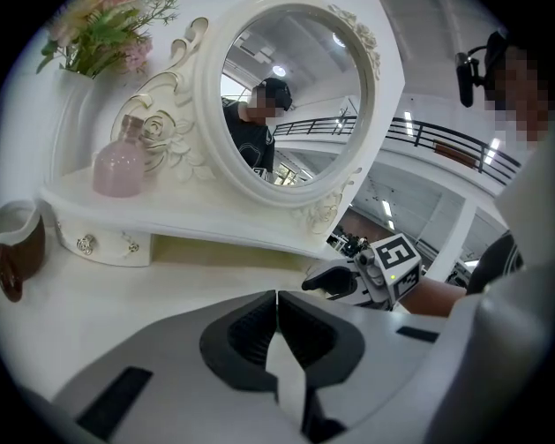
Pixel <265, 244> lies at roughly 9.6 in from the camera.
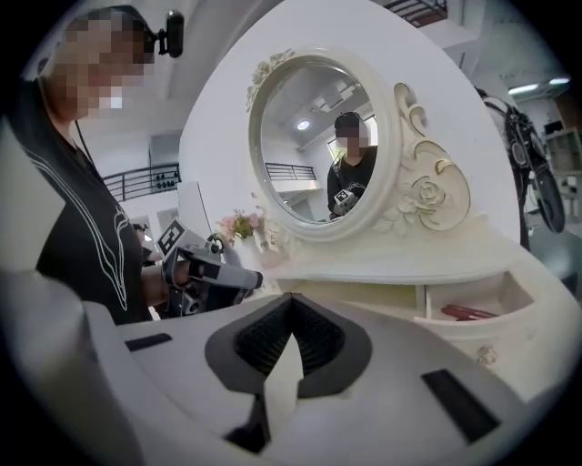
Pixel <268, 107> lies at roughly 17.2 in from the camera.
